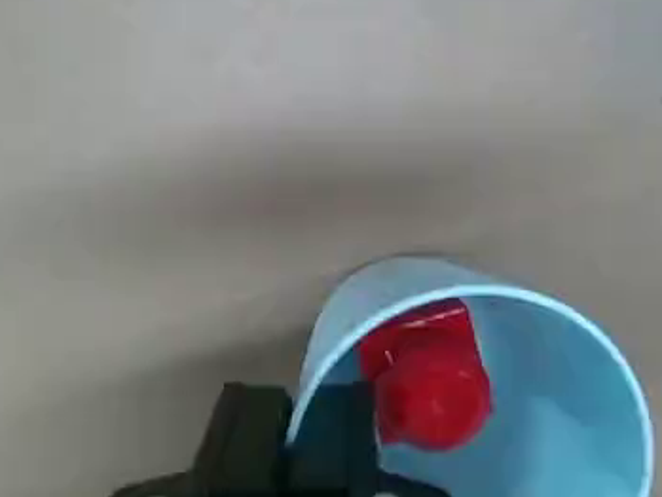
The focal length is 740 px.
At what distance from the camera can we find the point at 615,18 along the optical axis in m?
0.214

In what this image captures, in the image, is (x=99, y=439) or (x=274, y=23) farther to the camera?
(x=99, y=439)

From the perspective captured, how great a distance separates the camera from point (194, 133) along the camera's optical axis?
8.61 inches

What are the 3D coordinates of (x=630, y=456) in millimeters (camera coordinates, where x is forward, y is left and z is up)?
(154, -62, -43)

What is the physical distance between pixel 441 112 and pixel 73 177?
0.369 ft

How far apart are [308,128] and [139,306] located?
7.6 cm

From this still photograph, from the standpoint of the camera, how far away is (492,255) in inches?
8.96

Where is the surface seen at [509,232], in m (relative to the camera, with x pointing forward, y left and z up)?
(0.226, -0.055, 0.005)

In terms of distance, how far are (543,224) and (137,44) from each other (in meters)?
0.134

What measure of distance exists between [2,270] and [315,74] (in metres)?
0.112

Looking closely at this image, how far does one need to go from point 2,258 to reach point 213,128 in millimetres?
76

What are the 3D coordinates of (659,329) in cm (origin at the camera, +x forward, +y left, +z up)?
(23.3, -10.4, -2.5)

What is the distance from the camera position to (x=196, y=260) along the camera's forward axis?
0.226 m

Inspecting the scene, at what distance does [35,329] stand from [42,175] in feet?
0.157

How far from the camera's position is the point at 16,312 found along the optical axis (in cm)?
22.9

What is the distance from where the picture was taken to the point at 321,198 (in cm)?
22.3

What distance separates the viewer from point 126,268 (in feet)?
0.743

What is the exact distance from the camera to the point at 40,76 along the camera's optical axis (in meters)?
0.215

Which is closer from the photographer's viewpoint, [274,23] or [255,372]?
[274,23]

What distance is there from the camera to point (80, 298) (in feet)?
0.748
